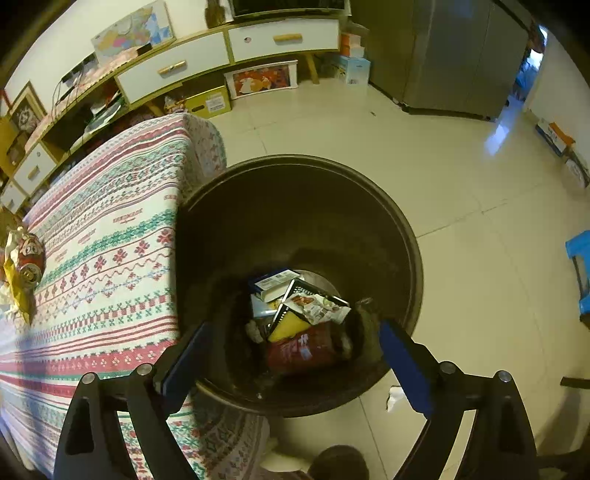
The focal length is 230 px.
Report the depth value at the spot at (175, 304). The spot at (175, 304) sits about 15.9 cm away.
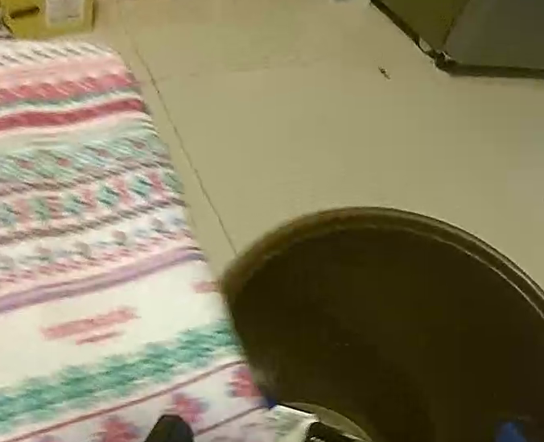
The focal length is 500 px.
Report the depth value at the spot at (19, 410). The spot at (19, 410) sits about 16.1 cm away.
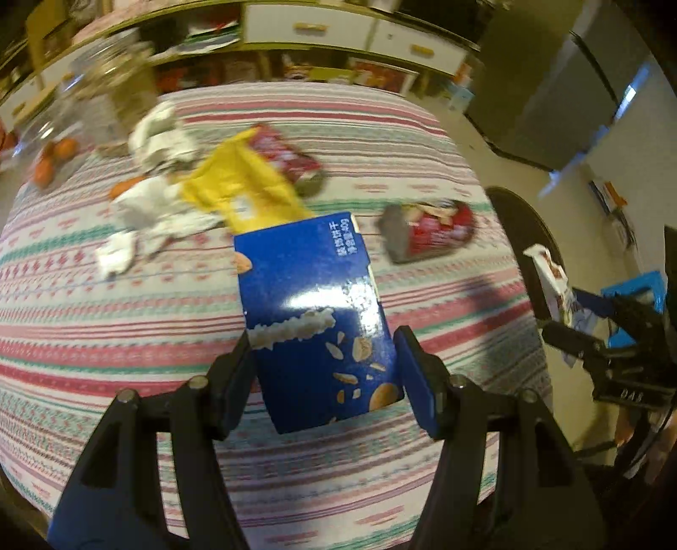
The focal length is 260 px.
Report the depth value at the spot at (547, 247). The spot at (547, 247) sits about 38.1 cm away.
